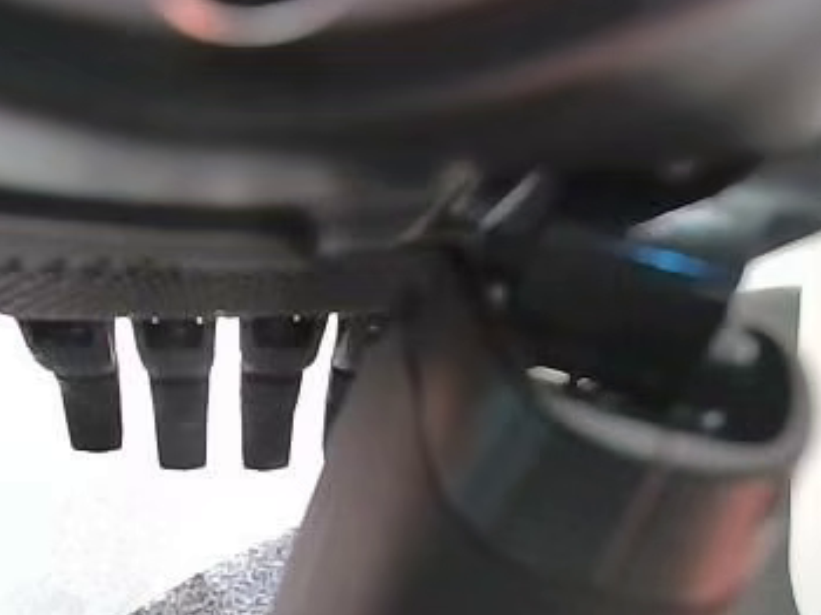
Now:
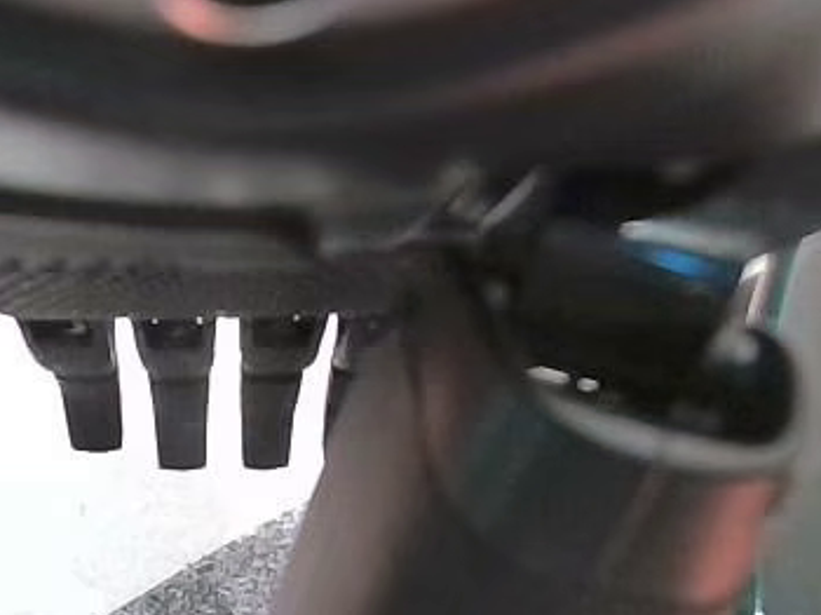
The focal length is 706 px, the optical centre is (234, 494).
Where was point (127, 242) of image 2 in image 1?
on the gripper
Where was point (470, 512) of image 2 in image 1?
on the gripper
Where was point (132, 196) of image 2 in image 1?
on the gripper
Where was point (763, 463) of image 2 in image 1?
on the gripper
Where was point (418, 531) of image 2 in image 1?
on the gripper
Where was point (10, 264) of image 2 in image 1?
on the gripper
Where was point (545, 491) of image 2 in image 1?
on the gripper
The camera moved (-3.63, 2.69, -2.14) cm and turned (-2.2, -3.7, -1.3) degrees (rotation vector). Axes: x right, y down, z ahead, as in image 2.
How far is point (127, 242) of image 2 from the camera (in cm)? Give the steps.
Match in image 1: it moves with the camera, so can't triangulate
Depth by eye ≈ 6.2 cm
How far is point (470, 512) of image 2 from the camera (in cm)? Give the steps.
Match in image 1: it moves with the camera, so can't triangulate
Depth by eye ≈ 5.0 cm
